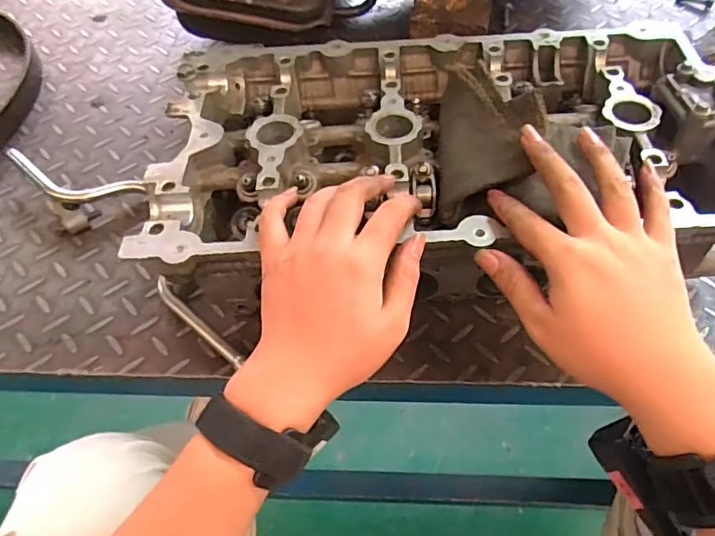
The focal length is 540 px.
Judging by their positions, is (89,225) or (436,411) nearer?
(89,225)

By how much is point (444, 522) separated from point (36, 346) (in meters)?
0.749

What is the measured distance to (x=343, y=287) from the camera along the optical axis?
1.001 ft

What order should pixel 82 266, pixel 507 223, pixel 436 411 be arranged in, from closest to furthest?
pixel 507 223
pixel 82 266
pixel 436 411

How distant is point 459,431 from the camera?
1.077m

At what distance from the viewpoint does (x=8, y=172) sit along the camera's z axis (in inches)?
23.08

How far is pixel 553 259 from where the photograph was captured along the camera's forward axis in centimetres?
29.7

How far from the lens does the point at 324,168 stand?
417 mm

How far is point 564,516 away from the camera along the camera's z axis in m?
0.914

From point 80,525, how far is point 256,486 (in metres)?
0.115

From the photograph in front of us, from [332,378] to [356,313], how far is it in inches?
1.58

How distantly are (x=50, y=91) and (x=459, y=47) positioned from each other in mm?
481

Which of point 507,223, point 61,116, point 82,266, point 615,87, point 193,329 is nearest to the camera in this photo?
point 507,223

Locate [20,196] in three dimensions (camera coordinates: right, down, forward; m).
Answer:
(-0.338, -0.072, 0.567)

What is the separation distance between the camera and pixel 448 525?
94.7cm

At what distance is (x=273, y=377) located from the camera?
1.012 ft

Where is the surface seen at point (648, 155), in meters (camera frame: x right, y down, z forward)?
(0.209, -0.081, 0.370)

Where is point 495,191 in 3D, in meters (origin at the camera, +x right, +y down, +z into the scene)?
(0.093, -0.051, 0.353)

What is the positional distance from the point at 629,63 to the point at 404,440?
31.94 inches

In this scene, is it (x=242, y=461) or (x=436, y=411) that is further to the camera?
(x=436, y=411)

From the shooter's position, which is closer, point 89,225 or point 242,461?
point 242,461

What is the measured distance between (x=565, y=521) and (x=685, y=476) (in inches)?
30.16

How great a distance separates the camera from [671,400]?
0.257 metres
